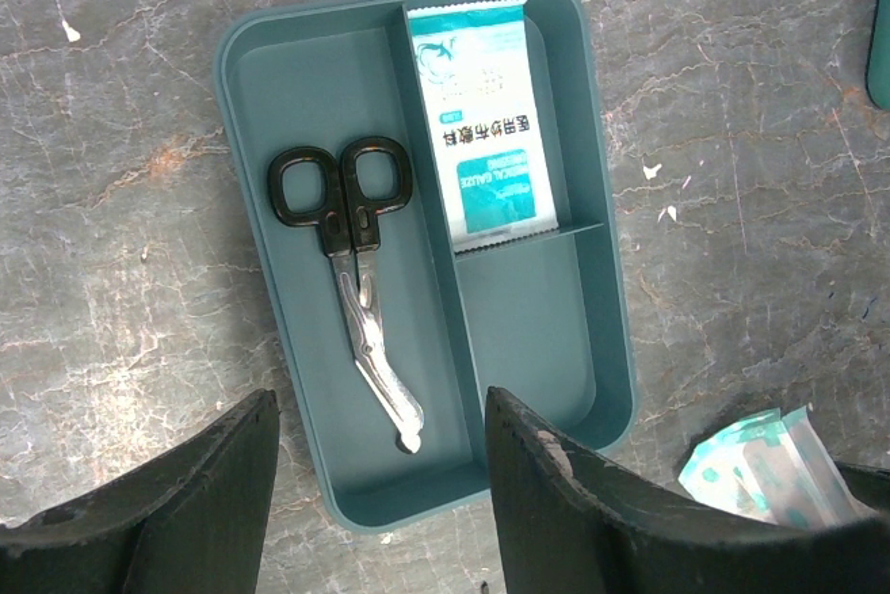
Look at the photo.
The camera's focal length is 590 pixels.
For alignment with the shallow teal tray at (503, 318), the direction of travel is right.
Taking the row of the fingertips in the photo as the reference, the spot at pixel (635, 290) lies above it.
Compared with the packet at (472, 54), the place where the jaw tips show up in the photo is lower.
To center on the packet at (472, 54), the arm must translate right.
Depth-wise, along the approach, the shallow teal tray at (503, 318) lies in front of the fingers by 10 centimetres.
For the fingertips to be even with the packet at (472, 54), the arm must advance 17 centimetres.
